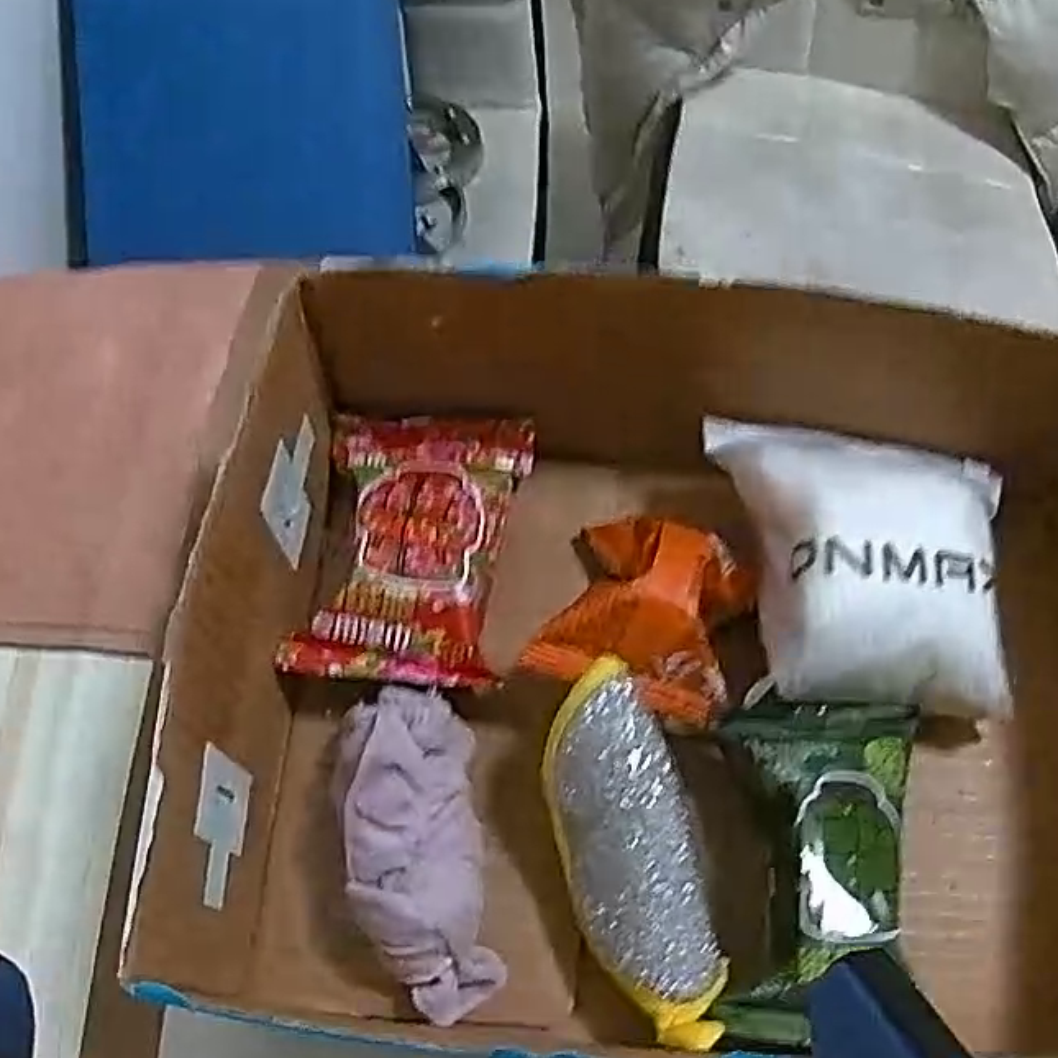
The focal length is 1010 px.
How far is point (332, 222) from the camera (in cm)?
78.9
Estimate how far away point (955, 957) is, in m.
0.32
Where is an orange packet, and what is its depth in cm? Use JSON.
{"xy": [650, 597], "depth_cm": 33.0}
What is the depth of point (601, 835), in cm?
31.2
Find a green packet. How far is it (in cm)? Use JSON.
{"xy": [835, 837], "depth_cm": 30.3}
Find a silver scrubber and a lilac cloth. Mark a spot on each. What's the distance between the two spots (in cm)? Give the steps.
Silver scrubber: pixel (632, 845), depth ≈ 30.8 cm
Lilac cloth: pixel (419, 850), depth ≈ 31.8 cm
Offset in the image plane ≈ 6.7 cm
Depth offset = 31.8 - 30.8 = 1.0 cm
Straight-line distance = sqrt(offset in the image plane^2 + depth offset^2) = sqrt(6.7^2 + 1.0^2) = 6.8 cm
